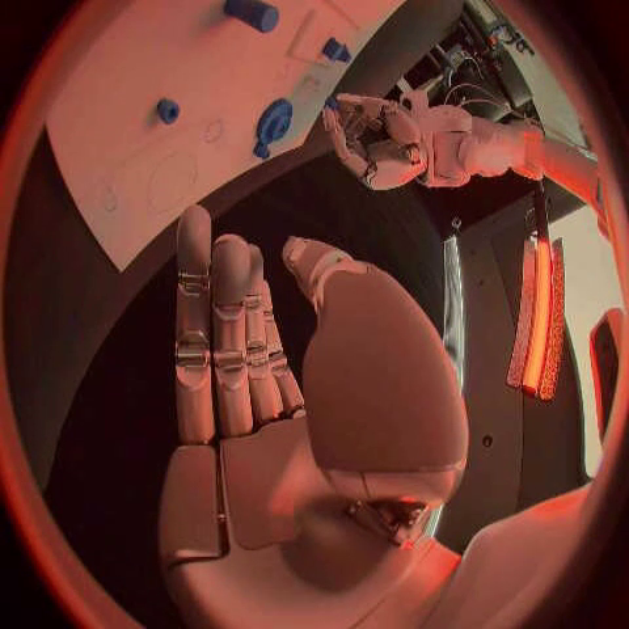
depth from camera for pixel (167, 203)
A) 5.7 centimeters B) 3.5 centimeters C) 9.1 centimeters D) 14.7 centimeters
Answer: D
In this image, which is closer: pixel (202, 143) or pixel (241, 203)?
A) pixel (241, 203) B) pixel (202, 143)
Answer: B
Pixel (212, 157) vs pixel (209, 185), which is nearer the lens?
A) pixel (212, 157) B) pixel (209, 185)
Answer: A
